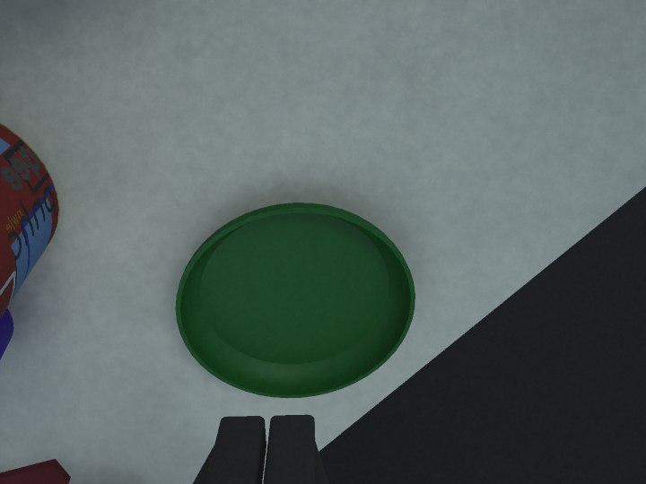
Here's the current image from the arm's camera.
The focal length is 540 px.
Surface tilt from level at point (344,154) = 0°
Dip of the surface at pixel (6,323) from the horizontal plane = 87°
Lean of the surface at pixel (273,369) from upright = 44°
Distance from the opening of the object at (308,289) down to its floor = 1.4 centimetres
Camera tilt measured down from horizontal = 58°
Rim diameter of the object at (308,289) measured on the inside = 10.3 centimetres
